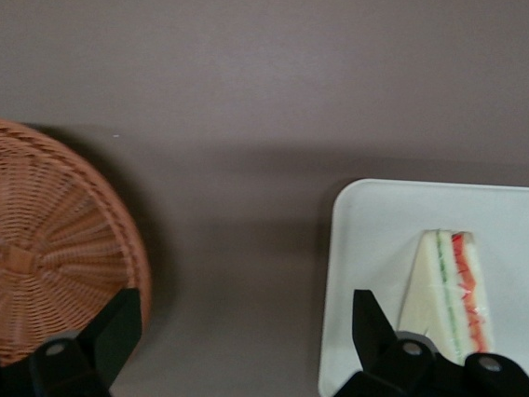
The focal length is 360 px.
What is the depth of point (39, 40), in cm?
34.3
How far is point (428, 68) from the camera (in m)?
0.338
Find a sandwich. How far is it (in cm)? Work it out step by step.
Pixel: (448, 290)
Edges: (401, 305), (485, 289)
Apparent size = sqrt((485 - 401)^2 + (305 - 289)^2) = 86 px
Physical size: about 8.4 cm
Depth = focal length * physical size / apparent size = 360 * 8.4 / 86 = 35.2 cm
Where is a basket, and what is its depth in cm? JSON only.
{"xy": [45, 239], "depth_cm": 36.5}
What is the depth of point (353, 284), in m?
0.378
